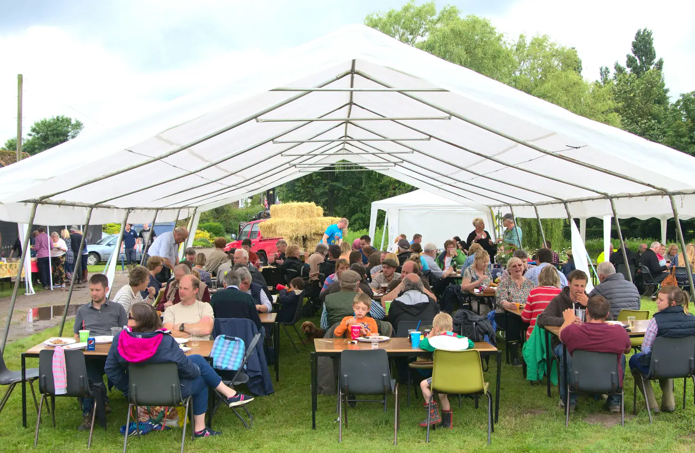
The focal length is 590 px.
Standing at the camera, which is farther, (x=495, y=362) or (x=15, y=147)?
(x=15, y=147)

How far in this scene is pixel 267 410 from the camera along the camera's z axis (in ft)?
17.4

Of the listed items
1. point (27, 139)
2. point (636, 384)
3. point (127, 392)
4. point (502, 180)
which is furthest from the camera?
point (27, 139)

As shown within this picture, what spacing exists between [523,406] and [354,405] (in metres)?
1.53

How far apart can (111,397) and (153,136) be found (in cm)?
280

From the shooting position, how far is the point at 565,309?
5506 millimetres

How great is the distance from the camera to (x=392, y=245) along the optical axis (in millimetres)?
15949

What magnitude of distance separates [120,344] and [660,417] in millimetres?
4347

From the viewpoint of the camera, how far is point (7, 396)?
15.9ft

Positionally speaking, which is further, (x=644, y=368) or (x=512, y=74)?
(x=512, y=74)

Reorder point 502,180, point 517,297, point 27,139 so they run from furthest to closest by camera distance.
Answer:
1. point 27,139
2. point 502,180
3. point 517,297

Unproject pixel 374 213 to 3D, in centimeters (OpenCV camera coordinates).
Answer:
(78, -39, 1719)

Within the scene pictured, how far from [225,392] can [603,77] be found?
174ft

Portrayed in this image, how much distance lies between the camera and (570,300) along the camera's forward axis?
558 cm

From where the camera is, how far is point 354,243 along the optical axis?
11.8m

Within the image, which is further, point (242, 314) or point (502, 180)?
point (502, 180)

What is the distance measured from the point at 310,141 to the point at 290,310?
2.36 m

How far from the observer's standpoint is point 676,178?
4.45 meters

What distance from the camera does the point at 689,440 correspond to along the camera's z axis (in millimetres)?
4424

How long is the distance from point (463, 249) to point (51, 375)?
9.88 m

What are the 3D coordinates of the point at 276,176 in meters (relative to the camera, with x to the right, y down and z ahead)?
(-1.43, -1.02, 11.91)

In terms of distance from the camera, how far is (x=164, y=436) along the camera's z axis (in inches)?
181

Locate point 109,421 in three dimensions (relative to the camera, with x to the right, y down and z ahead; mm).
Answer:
(-2009, 1650, 4957)
